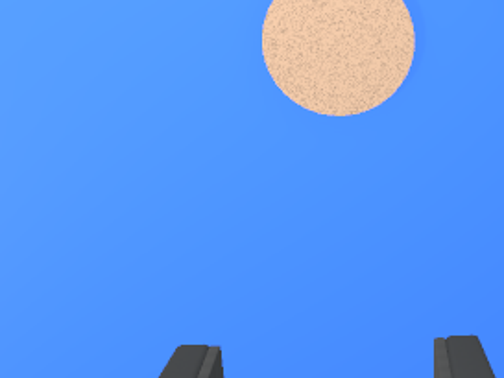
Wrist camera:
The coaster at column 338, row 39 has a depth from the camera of 34.0 centimetres.
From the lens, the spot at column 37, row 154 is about 40.5 centimetres away.
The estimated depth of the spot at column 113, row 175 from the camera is 40.3 centimetres.
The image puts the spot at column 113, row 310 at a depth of 44.3 centimetres.
